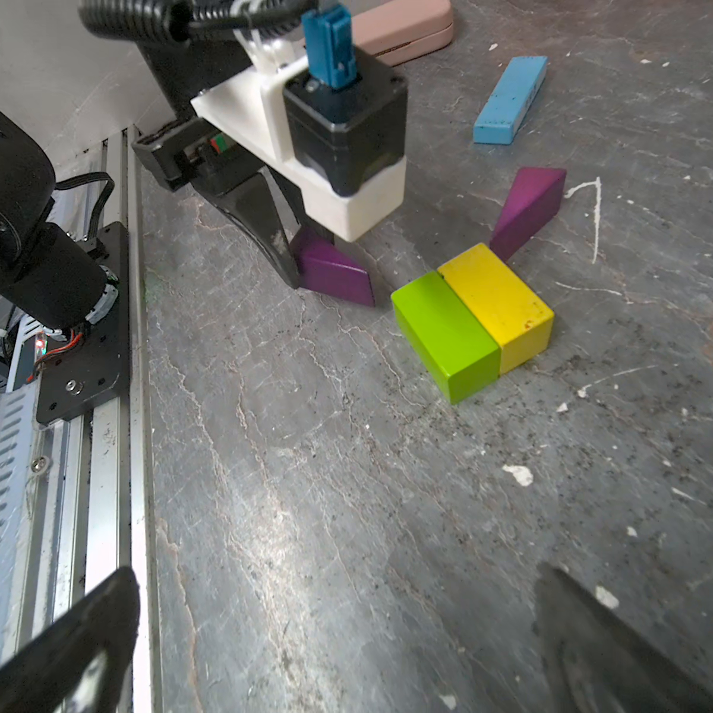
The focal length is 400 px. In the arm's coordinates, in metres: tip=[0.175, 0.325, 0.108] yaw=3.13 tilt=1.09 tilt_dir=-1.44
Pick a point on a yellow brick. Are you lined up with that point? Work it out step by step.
Yellow brick: at (498, 302)
Spot straight below the gripper: (405, 616)
Gap right in the image ≈ 0.062 m
Gap up in the image ≈ 0.124 m
Image right, in the arm's axes = (cos(yaw), sin(yaw)) = (cos(3.13), sin(3.13)) = (-1.000, 0.012)
Image up, in the arm's axes = (-sin(yaw), cos(yaw)) = (-0.012, -1.000)
Move = gap right × image right + gap up × image up = 0.062 × (-1.000, 0.012) + 0.124 × (-0.012, -1.000) = (-0.063, -0.123) m
Target = tip + move = (0.175, 0.325) + (-0.063, -0.123) = (0.112, 0.202) m
Distance to move = √((-0.063)² + (-0.123)²) = 0.138 m
Lined up (within 0.02 m)? 0.138 ≥ 0.02, so no
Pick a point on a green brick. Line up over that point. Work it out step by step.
Green brick: at (443, 334)
Spot straight below the gripper: (405, 616)
Gap right in the image ≈ 0.033 m
Gap up in the image ≈ 0.111 m
Image right, in the arm's axes = (cos(yaw), sin(yaw)) = (cos(3.13), sin(3.13)) = (-1.000, 0.012)
Image up, in the arm's axes = (-sin(yaw), cos(yaw)) = (-0.012, -1.000)
Move = gap right × image right + gap up × image up = 0.033 × (-1.000, 0.012) + 0.111 × (-0.012, -1.000) = (-0.034, -0.111) m
Target = tip + move = (0.175, 0.325) + (-0.034, -0.111) = (0.141, 0.214) m
Distance to move = √((-0.034)² + (-0.111)²) = 0.116 m
Already lined up (within 0.02 m)? 0.116 ≥ 0.02, so no
